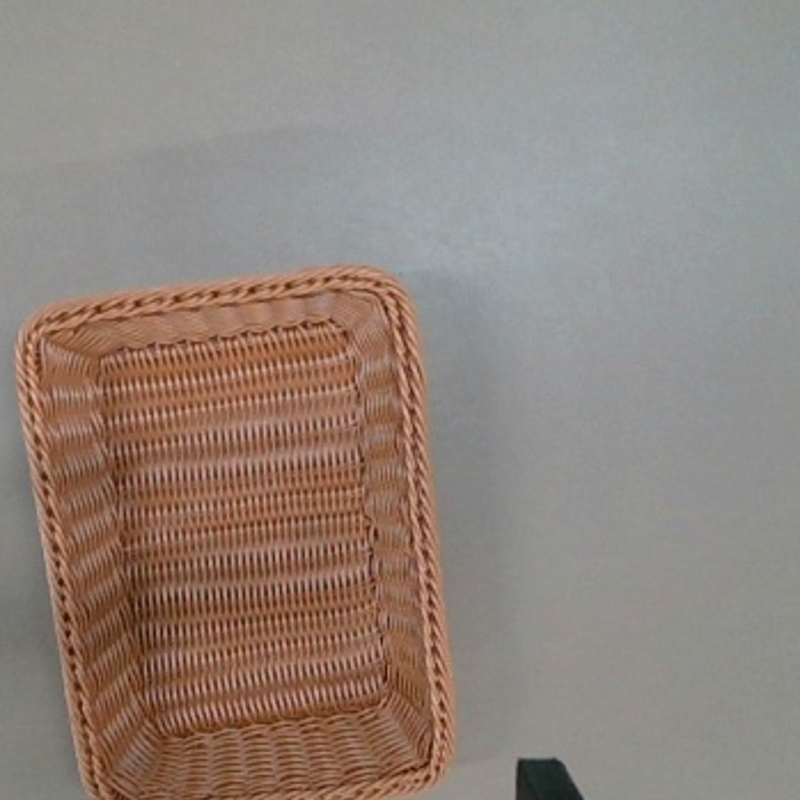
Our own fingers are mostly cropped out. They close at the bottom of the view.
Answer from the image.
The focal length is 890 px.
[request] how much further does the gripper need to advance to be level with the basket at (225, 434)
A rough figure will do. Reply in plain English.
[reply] Looking down the gripper's axis, the fingertips are behind the basket at (225, 434) by 44 centimeters.
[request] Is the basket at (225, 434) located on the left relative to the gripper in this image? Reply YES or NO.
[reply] YES
